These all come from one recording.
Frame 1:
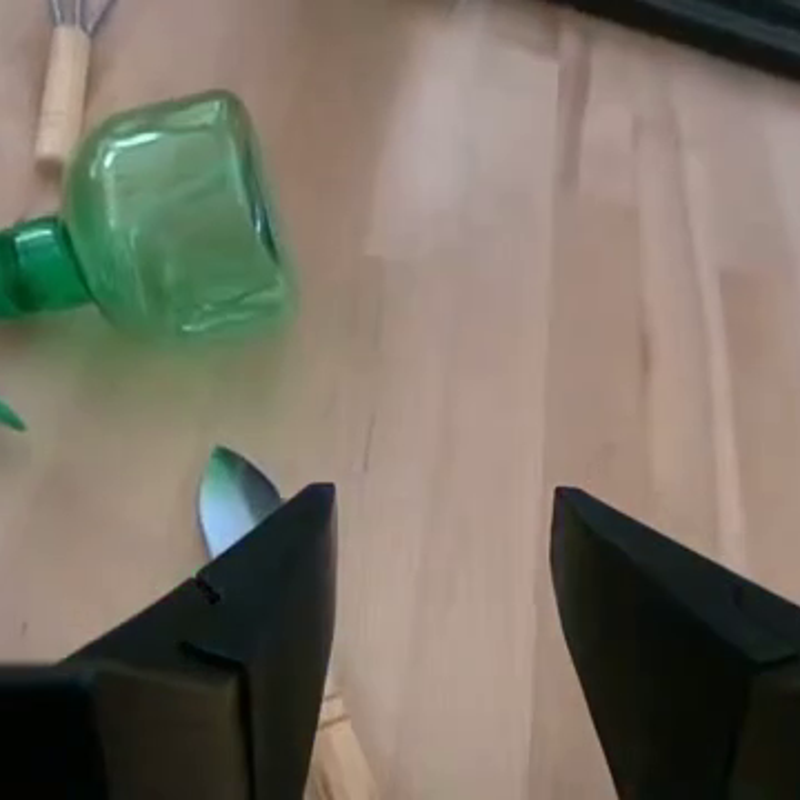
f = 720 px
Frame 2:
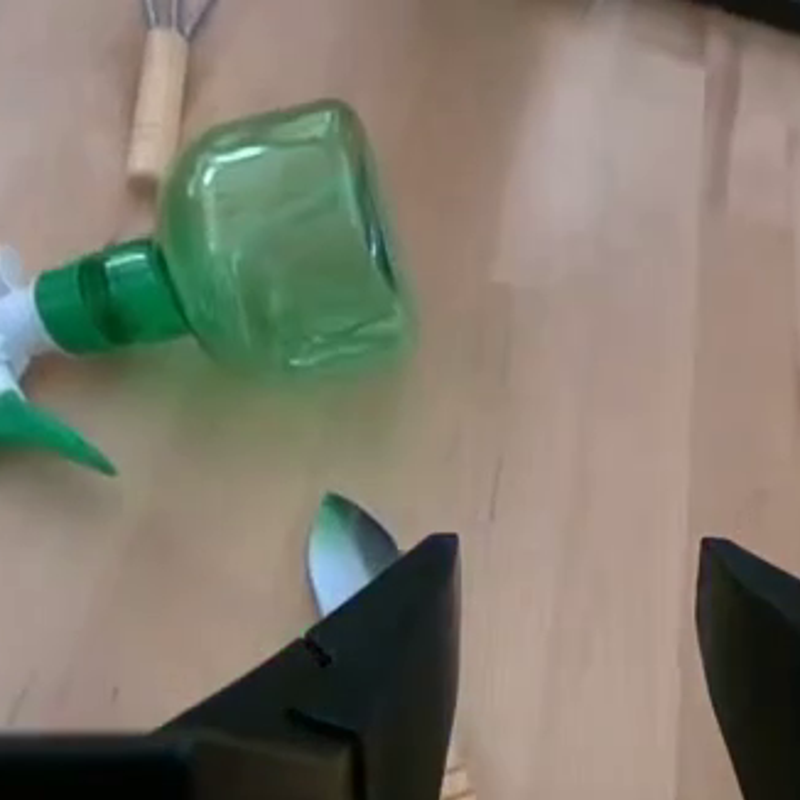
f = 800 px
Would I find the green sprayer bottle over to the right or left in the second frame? Left
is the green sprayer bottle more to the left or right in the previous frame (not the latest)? Left
